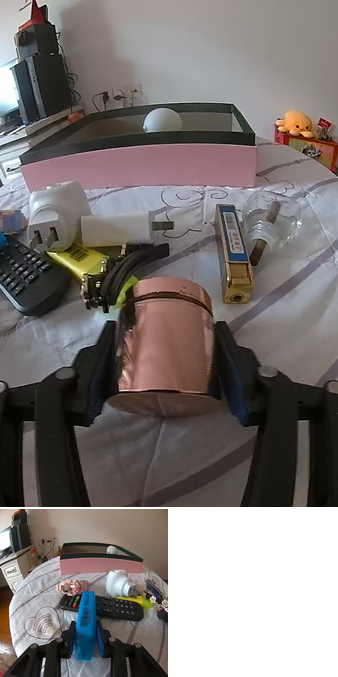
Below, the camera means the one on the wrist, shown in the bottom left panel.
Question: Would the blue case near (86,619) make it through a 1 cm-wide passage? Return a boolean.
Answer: False

